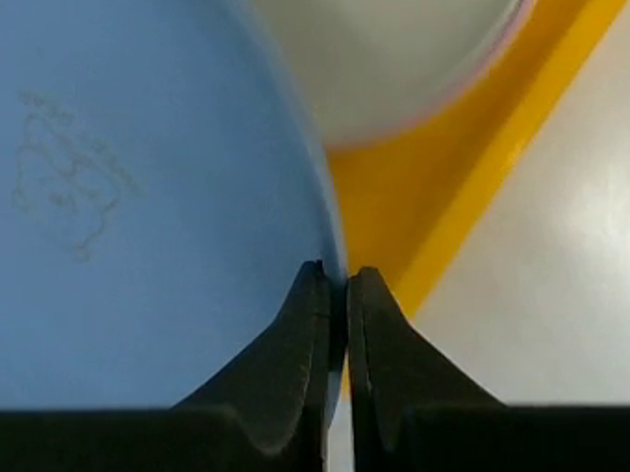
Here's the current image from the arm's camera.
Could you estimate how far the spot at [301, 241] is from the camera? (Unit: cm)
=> Looks like 15.3 centimeters.
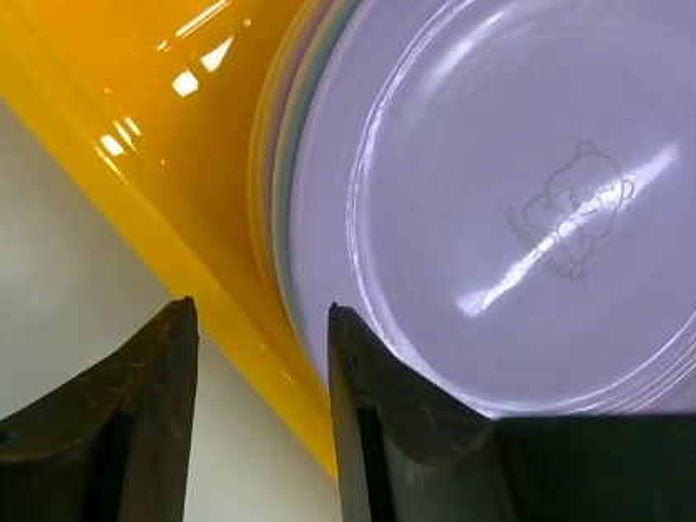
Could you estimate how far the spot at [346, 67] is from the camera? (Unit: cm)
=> Looks like 16.1 centimeters.
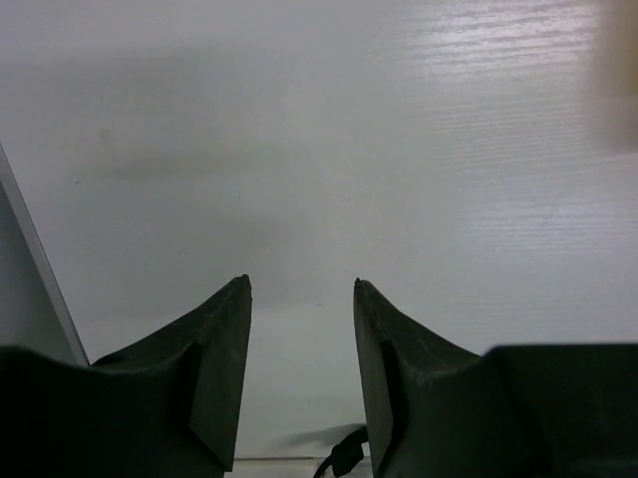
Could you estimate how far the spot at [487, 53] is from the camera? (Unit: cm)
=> Looks like 18.9 centimeters.
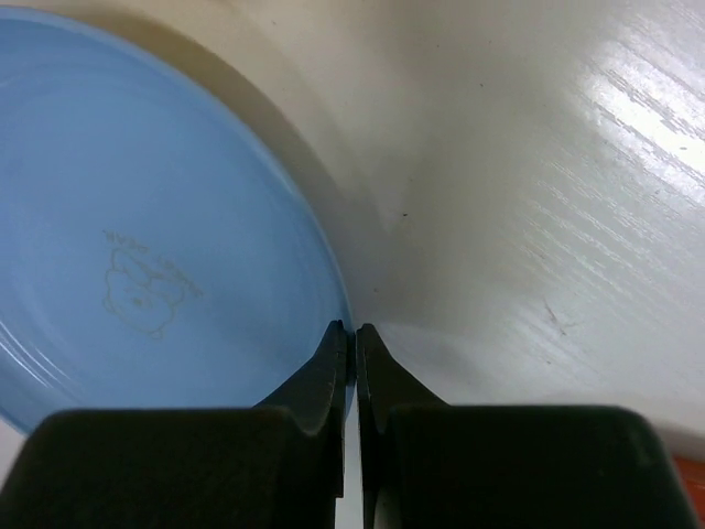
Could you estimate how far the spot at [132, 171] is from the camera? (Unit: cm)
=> Looks like 15.0 centimeters.
